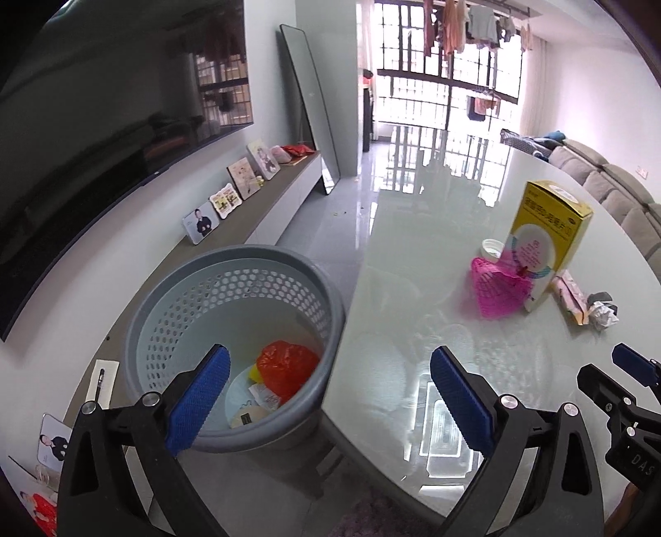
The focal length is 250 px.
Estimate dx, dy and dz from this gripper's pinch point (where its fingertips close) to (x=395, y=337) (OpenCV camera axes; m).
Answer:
(0.054, 0.016, 0.072)

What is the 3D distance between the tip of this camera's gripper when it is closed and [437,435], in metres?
0.107

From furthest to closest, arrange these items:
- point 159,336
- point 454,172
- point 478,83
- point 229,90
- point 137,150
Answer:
point 478,83, point 229,90, point 137,150, point 454,172, point 159,336

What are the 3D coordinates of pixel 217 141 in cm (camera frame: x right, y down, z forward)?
(-55.7, -65.8, 102.5)

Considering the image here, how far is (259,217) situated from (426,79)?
3576 mm

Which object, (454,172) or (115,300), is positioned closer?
(454,172)

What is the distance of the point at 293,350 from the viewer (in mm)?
361

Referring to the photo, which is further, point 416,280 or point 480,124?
point 480,124

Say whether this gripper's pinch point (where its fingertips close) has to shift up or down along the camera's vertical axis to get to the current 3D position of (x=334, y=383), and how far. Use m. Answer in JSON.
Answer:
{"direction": "down", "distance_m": 0.044}

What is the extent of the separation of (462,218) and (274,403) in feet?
1.440

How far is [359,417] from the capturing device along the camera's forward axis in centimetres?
15.6

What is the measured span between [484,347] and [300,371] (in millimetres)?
256

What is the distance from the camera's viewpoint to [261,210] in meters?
1.096

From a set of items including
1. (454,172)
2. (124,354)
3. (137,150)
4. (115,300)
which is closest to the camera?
(124,354)

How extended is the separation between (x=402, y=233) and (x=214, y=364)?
0.900 feet

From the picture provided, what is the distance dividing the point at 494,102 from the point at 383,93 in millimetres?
1646

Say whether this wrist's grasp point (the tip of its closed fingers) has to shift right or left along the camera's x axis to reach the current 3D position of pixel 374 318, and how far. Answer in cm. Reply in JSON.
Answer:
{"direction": "right", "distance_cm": 3.8}

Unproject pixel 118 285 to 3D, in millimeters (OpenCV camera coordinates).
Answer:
(-729, 32, 645)

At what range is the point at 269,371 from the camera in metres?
0.345

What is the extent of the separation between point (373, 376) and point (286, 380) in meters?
0.209

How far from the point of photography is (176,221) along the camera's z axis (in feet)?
2.949

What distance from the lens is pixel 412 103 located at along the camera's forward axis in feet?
9.975

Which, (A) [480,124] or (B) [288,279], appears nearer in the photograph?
(B) [288,279]

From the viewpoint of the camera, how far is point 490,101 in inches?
87.19

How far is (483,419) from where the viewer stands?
6.0 cm

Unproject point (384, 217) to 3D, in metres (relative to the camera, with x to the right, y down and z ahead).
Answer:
(0.075, -0.082, 0.340)

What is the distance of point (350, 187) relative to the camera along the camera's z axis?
214.5 cm
